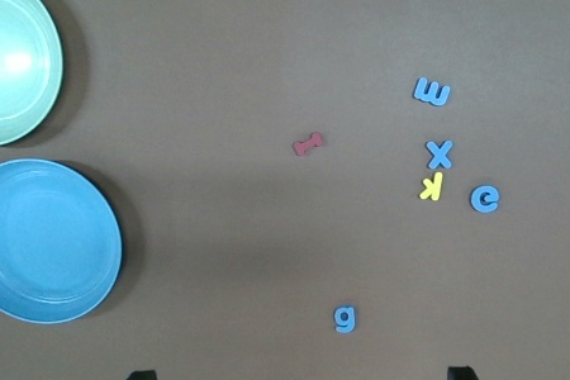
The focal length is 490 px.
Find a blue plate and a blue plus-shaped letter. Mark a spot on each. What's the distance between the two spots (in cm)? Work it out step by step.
Blue plate: at (37, 232), depth ≈ 58.3 cm
Blue plus-shaped letter: at (440, 151), depth ≈ 56.1 cm
Gap in the image plane ≈ 48.6 cm
Depth gap = 58.3 - 56.1 = 2.2 cm
Distance = √(gap in the image plane² + depth gap²) = √(48.6² + 2.2²) = 48.6 cm
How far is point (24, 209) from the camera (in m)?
0.579
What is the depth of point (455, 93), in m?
0.552
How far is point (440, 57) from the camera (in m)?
0.546
